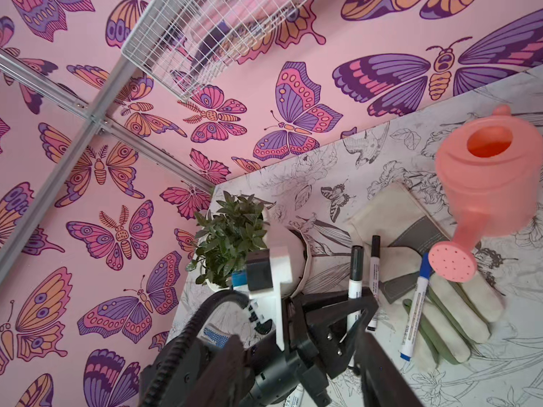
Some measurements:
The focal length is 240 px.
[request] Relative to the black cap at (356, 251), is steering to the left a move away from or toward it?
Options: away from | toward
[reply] away from
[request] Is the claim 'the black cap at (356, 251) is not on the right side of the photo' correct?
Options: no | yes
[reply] no
